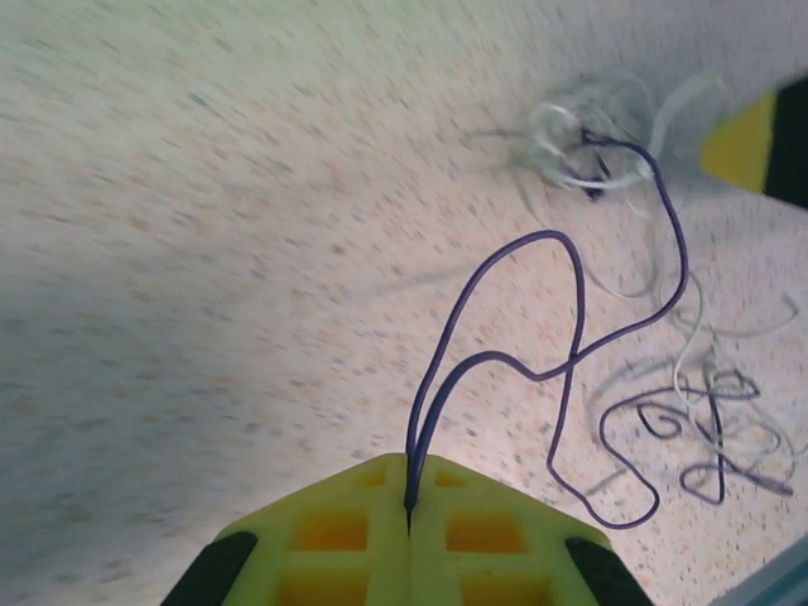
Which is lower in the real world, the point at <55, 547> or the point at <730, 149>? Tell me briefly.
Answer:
It's the point at <55, 547>.
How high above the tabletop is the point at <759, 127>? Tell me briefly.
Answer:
Its height is 0.075 meters.
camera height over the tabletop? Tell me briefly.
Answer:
The camera is at 0.174 meters.
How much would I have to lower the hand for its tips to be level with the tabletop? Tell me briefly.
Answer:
I'd estimate 0.082 meters.
